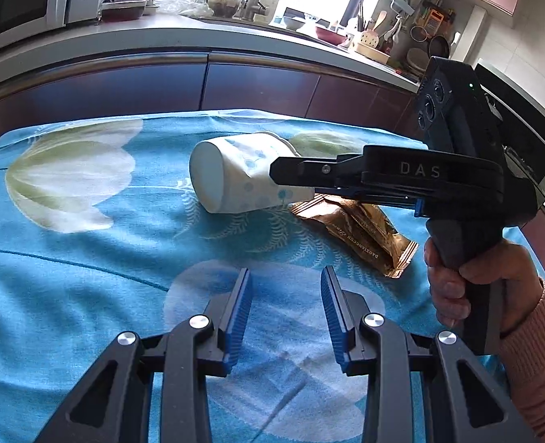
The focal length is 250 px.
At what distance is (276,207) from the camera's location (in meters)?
0.207

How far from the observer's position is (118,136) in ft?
0.664

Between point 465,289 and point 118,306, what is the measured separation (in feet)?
0.693

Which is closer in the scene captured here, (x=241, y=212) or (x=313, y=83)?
(x=241, y=212)

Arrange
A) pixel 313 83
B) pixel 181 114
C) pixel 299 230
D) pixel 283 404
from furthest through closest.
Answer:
pixel 313 83 → pixel 181 114 → pixel 299 230 → pixel 283 404

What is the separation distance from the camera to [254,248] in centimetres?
17.4

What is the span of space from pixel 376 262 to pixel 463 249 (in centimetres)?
8.2

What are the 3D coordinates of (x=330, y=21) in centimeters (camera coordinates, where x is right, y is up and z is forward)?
(32.1, 116.1, 108.1)

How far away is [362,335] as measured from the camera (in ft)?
0.249

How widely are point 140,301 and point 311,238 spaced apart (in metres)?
0.132

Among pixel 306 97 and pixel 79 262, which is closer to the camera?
pixel 79 262

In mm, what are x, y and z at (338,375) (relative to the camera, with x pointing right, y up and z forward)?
(39, -94, 127)

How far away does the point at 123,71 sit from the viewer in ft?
1.093

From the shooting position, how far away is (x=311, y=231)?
0.200 meters

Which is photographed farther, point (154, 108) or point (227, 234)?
point (154, 108)

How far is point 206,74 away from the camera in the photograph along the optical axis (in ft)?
1.435

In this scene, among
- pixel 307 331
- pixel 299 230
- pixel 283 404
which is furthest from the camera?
pixel 299 230

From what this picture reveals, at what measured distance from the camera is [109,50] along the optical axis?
11.26 inches

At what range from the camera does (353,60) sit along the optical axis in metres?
0.613

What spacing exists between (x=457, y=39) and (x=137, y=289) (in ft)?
7.571

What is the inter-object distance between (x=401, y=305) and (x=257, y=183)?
0.147 m

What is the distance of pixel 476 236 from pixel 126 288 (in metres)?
0.198

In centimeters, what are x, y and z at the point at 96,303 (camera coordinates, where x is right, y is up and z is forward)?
(-10.3, -4.8, 11.3)
